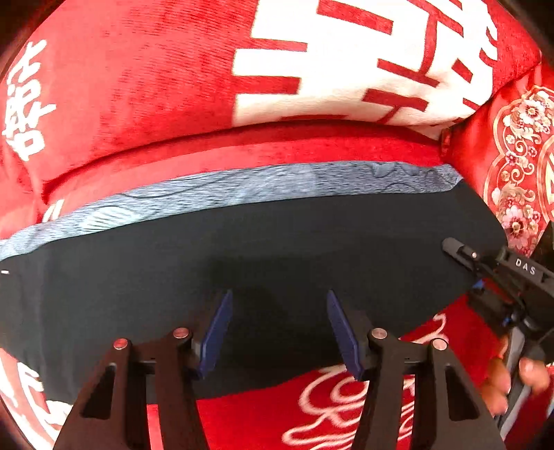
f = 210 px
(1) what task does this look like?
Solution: It looks like someone is handling or folding a black garment with hand-held grippers.
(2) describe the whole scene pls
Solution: A black piece of fabric with a grey band along its top edge is spread over red fabric with white characters and patterns. Two dark gripper fingers with red dots reach in from the bottom. On the right, a hand holds another black device near the edge of the black fabric.
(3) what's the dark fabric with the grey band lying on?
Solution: red patterned fabric
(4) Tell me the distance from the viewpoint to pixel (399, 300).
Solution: About 136 mm.
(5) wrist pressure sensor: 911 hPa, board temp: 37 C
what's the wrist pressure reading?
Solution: The wrist pressure sensor reads 911 hPa.
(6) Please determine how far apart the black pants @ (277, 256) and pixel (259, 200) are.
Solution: About 48 mm.
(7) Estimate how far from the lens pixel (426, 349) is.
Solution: About 61 mm.
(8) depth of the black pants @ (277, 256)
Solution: About 151 mm.
